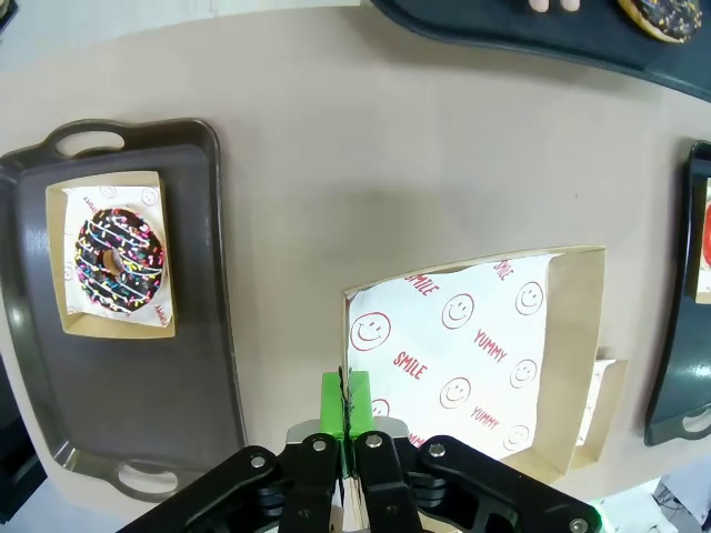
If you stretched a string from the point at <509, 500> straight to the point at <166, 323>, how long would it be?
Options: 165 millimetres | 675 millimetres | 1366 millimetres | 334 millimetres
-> 334 millimetres
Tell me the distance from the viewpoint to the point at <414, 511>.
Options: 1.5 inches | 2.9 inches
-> 2.9 inches
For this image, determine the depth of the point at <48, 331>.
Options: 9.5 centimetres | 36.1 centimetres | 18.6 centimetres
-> 36.1 centimetres
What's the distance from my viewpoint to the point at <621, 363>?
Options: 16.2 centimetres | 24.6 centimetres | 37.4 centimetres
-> 37.4 centimetres
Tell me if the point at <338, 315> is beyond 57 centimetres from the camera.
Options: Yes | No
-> No
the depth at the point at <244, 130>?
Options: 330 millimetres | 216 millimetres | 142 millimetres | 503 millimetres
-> 330 millimetres
